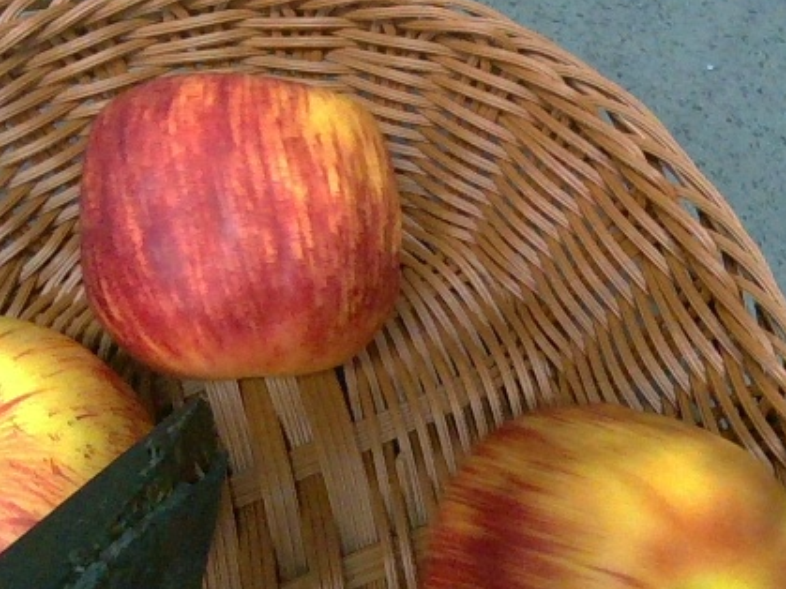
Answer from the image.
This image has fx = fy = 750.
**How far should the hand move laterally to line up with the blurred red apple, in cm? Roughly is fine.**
Right by 2 centimetres

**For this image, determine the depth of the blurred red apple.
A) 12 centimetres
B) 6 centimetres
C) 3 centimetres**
A

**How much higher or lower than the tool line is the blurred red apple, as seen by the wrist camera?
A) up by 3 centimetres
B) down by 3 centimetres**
B

